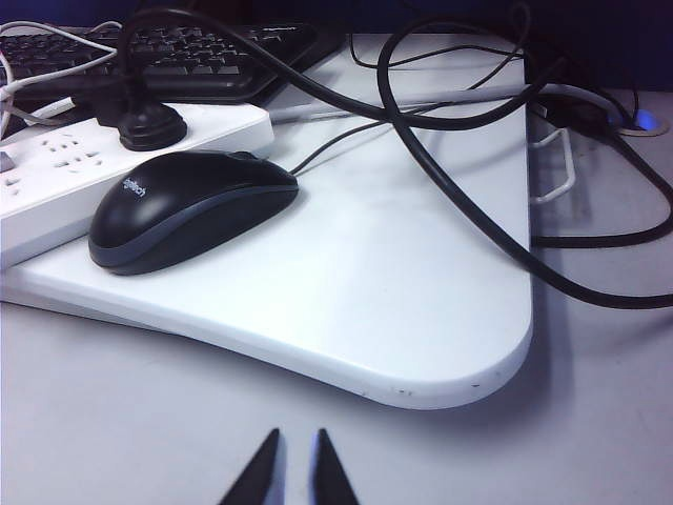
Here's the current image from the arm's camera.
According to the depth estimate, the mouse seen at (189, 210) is 22.7cm from the camera.
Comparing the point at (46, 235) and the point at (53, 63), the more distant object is the point at (53, 63).
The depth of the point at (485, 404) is 22.6cm.
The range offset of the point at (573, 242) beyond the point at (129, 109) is 4.8cm.
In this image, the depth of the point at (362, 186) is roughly 27.8cm.
